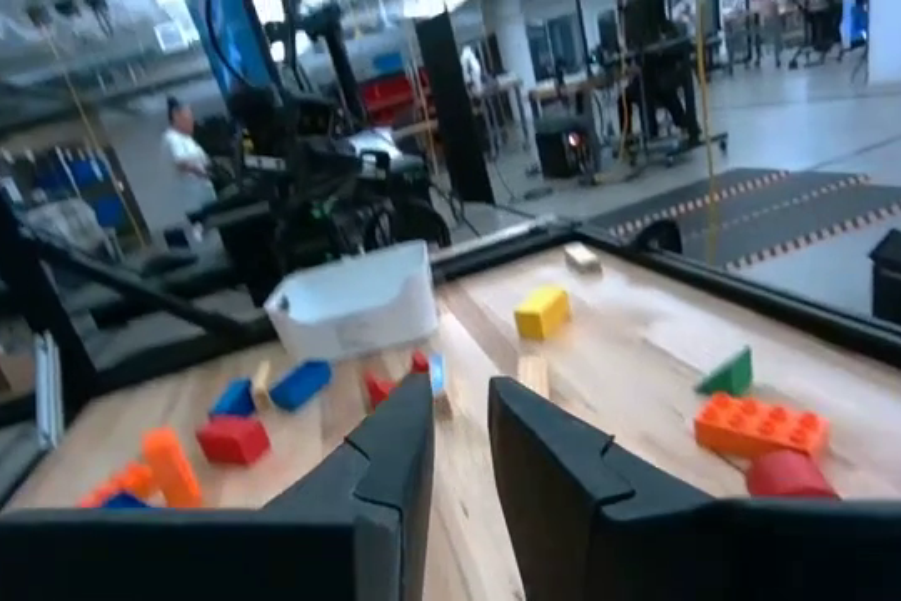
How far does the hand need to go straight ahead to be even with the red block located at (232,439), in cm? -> 29.9 cm
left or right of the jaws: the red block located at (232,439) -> Left
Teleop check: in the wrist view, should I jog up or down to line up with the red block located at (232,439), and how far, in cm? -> Down by 21.8 cm
